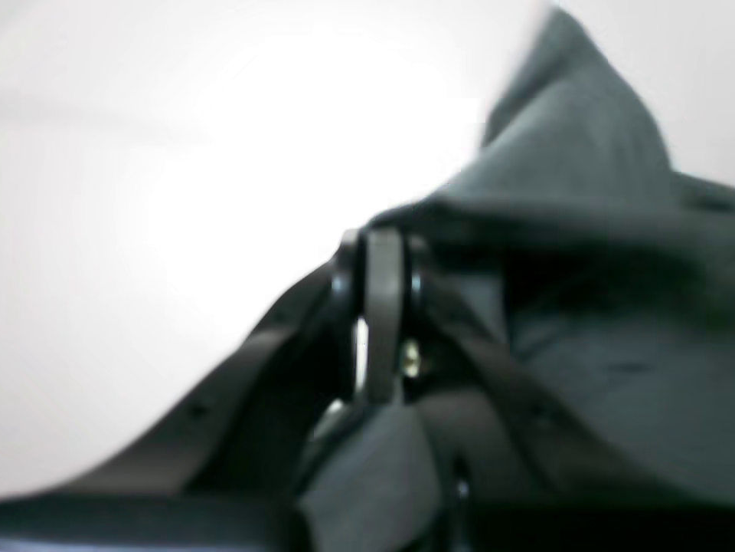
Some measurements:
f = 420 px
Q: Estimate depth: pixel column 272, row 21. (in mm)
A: Somewhere near 257 mm.
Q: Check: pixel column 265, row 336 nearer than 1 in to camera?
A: no
